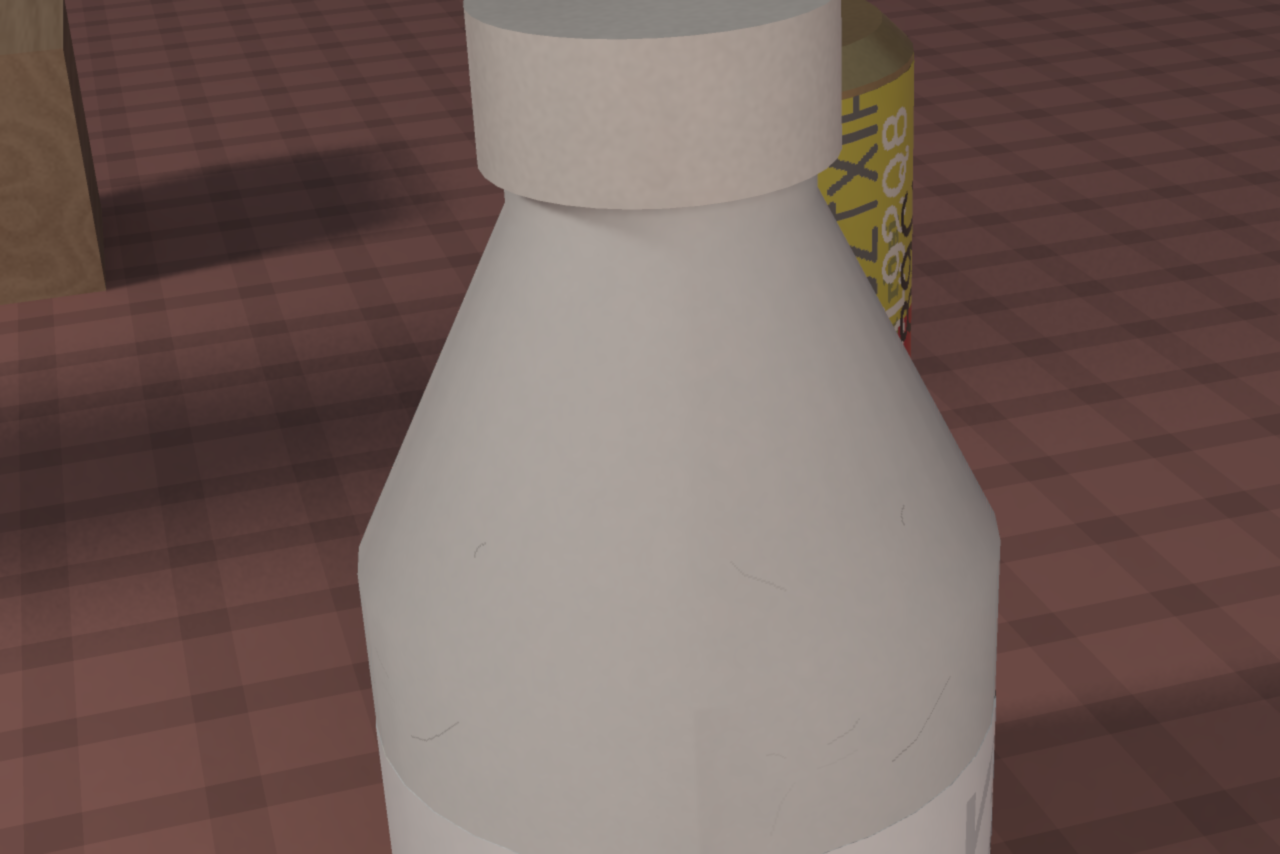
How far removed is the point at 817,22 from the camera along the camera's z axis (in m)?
0.147

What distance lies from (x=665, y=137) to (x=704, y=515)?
0.095 feet

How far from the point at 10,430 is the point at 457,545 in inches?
13.50

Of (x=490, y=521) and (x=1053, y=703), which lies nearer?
(x=490, y=521)

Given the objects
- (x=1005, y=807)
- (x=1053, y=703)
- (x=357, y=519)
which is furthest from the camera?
(x=357, y=519)

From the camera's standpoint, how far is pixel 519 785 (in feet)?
0.514

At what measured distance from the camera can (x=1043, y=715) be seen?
1.118ft

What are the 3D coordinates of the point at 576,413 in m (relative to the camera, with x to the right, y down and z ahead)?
(-0.005, -0.001, 0.151)

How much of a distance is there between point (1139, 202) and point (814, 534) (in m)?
0.454

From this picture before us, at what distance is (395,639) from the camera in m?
0.161

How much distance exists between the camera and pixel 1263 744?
33.0 centimetres

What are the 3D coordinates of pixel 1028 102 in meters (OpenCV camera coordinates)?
(0.135, -0.113, 0.677)

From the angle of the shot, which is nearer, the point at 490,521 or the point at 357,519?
the point at 490,521

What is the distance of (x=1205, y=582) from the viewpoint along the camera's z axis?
379 millimetres

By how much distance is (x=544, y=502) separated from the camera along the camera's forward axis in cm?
15.2

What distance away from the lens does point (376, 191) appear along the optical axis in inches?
24.54

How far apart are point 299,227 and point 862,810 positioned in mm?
463

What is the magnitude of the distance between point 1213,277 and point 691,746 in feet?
1.330

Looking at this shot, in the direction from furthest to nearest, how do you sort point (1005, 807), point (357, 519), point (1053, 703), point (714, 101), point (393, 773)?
1. point (357, 519)
2. point (1053, 703)
3. point (1005, 807)
4. point (393, 773)
5. point (714, 101)

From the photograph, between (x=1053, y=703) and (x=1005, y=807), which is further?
(x=1053, y=703)

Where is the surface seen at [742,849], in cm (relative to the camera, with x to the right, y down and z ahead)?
(0.8, 3.4, 15.6)

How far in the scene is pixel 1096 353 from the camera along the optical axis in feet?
1.576
